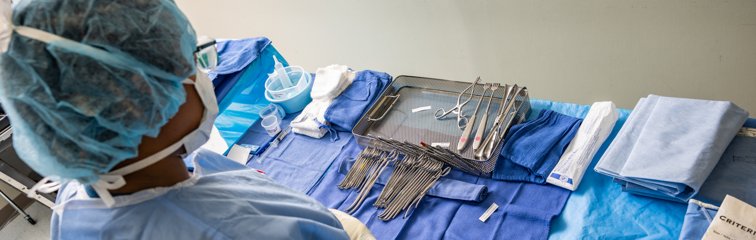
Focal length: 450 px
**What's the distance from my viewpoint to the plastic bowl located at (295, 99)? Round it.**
155 centimetres

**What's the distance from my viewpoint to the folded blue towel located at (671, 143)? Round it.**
98 centimetres

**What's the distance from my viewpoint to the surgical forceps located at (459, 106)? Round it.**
131 centimetres

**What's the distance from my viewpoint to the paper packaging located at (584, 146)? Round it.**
110 centimetres

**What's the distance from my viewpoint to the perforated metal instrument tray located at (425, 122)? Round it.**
134 centimetres

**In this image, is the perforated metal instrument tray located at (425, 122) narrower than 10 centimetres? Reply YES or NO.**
NO

